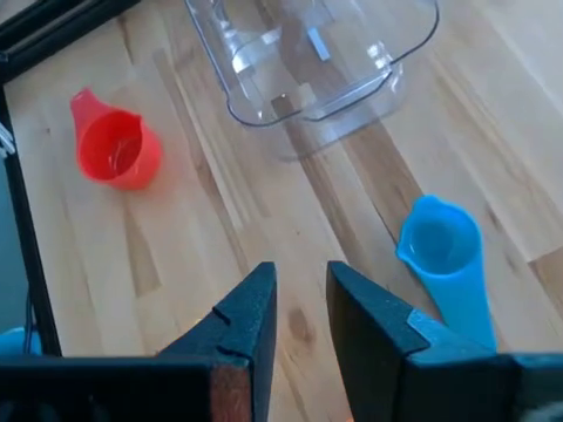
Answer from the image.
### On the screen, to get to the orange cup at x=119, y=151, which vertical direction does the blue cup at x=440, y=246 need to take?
Up

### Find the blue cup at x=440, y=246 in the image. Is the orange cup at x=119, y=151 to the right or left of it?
Left

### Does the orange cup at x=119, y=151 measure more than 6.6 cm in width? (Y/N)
Y

